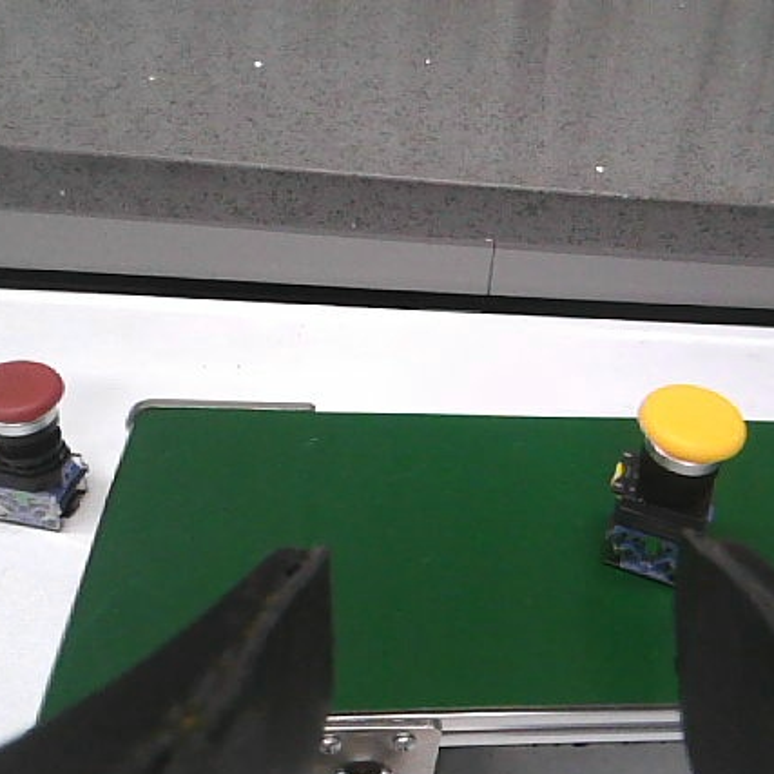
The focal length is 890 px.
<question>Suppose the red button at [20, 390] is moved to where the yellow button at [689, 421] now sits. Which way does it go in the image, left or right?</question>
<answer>right</answer>
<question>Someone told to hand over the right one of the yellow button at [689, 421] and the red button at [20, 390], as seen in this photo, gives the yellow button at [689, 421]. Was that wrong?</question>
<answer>no</answer>
